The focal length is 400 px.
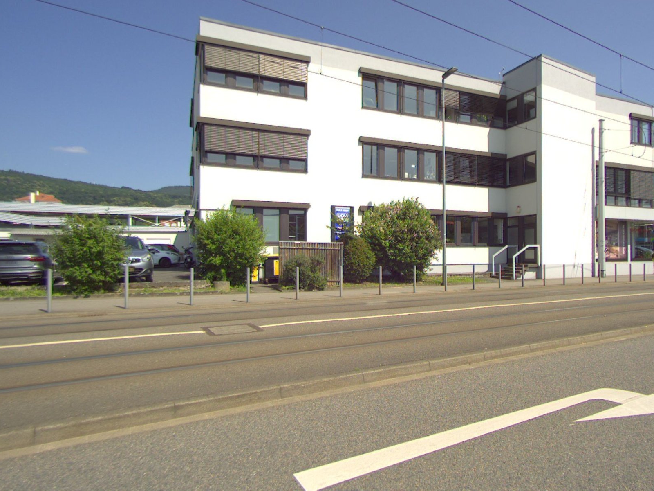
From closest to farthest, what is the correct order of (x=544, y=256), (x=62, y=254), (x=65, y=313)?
(x=65, y=313) < (x=62, y=254) < (x=544, y=256)

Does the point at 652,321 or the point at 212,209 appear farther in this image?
the point at 212,209

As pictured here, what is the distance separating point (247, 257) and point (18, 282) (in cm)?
718

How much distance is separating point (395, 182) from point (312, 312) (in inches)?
562

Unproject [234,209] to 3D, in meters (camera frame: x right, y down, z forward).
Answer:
(-3.59, -1.35, 16.10)

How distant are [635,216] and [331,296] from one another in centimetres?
2433

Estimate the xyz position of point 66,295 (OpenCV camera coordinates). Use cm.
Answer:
(-716, 133, 1153)

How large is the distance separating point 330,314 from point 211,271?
7.29 m

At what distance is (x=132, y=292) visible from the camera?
12464 mm

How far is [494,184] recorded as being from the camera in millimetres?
23848

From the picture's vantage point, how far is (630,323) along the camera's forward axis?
742cm

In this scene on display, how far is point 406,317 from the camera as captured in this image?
8.08 m

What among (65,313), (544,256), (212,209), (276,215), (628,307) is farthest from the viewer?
(544,256)

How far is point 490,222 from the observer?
78.4 feet

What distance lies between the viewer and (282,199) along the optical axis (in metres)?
19.2

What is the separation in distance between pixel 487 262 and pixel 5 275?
22.0 m

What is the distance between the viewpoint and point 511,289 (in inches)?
545

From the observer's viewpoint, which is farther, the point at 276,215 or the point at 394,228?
the point at 276,215

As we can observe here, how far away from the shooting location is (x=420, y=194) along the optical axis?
21.9m

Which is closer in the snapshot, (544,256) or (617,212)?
(544,256)

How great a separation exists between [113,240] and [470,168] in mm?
18816

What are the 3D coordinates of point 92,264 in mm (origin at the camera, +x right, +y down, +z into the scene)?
(-6708, 523, 11983)

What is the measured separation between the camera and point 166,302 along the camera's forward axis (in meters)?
10.2
